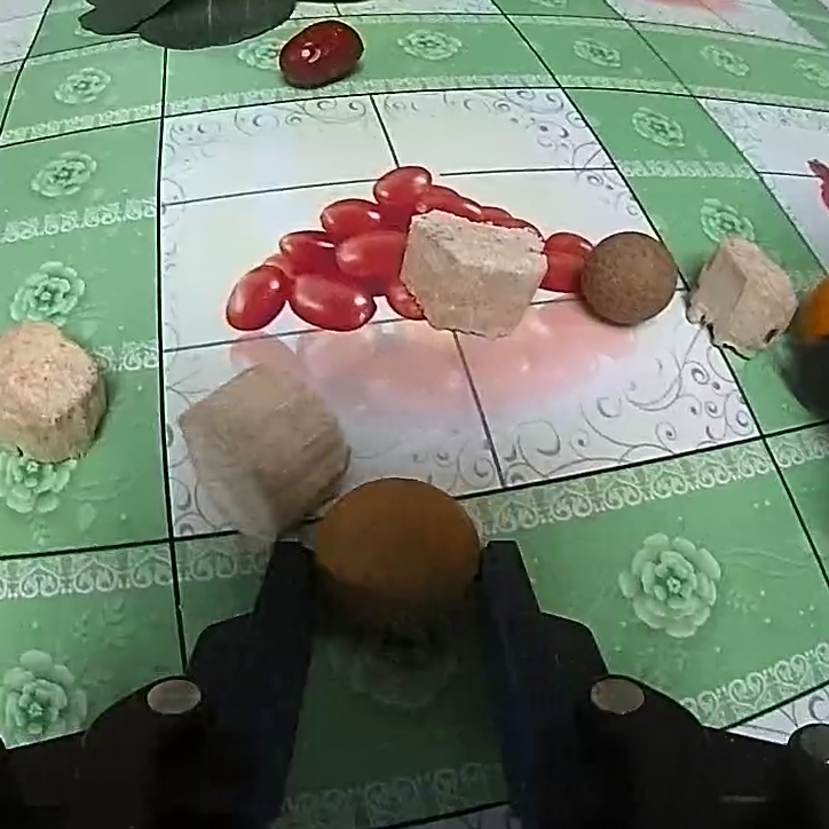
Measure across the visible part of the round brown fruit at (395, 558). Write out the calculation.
True size ≈ 2.7 cm
Endpoints: (314, 548), (478, 570)
Size in pixels = √((478 - 314)² + (570 - 548)²) = 165 px
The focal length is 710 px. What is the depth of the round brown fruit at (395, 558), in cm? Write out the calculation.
Distance from the camera = focal length · true size / size in pixels = 710 · 2.7 / 165 = 11.6 cm
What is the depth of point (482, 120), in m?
0.214
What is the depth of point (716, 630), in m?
0.126
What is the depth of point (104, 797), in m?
0.060
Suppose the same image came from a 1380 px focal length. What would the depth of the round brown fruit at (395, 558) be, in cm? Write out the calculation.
Distance from the camera = focal length · true size / size in pixels = 1380 · 2.7 / 165 = 22.6 cm
